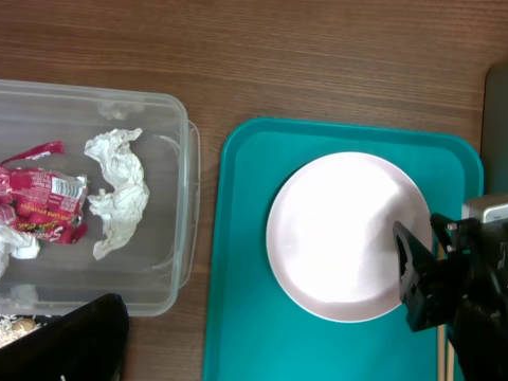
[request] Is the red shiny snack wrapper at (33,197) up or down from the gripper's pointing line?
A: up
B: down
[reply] B
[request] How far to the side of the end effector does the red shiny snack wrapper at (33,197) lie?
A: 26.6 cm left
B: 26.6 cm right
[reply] A
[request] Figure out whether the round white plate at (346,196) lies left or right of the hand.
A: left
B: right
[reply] B
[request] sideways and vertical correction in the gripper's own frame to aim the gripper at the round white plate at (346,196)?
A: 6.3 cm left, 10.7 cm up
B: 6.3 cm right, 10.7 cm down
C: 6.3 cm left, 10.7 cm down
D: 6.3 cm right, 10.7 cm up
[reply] B
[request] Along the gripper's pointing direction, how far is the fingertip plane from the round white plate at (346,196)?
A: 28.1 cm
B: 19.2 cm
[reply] A
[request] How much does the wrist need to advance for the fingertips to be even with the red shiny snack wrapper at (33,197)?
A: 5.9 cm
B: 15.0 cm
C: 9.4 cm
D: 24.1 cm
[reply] D
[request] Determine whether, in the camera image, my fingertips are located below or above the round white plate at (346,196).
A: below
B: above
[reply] A
